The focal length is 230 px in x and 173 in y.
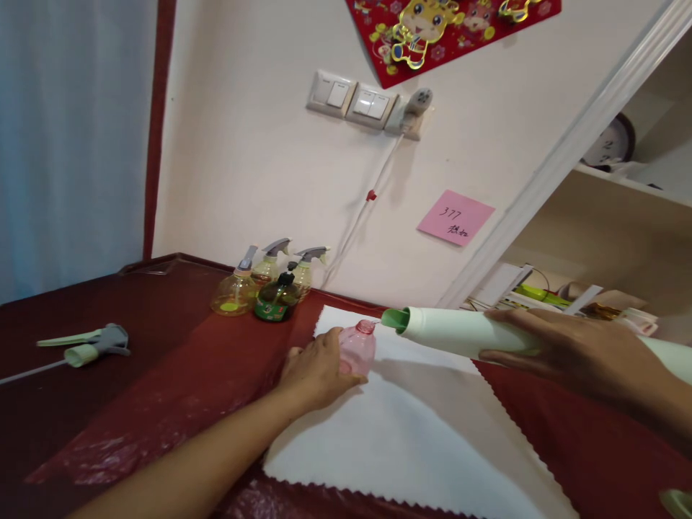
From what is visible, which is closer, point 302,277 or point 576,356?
point 576,356

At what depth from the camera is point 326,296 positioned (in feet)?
2.029

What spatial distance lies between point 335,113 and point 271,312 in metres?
0.556

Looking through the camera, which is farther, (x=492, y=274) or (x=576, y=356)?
(x=492, y=274)

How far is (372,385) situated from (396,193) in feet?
1.692

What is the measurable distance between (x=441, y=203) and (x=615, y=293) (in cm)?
107.0

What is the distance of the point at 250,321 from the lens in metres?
0.462

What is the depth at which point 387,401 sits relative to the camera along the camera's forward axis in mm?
354

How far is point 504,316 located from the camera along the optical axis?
0.767 ft

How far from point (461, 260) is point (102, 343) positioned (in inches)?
28.56

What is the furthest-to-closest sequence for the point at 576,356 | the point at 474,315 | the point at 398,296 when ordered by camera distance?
the point at 398,296, the point at 474,315, the point at 576,356

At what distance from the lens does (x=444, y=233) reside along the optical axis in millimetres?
575

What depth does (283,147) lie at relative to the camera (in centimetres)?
51.3

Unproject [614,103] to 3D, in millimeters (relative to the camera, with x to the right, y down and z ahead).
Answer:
(527, -405, 453)

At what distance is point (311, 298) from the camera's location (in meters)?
0.587

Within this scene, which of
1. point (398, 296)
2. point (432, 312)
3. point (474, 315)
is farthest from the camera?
point (398, 296)

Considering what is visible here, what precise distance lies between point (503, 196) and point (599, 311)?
949mm

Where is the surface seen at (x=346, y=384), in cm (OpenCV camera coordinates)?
(0.0, 21.9, 30.1)

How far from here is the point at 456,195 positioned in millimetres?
544

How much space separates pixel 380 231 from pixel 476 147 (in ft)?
1.039

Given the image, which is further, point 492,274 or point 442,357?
point 492,274

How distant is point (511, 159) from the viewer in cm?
50.8

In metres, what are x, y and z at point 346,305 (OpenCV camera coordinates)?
(0.000, 0.163, 0.613)
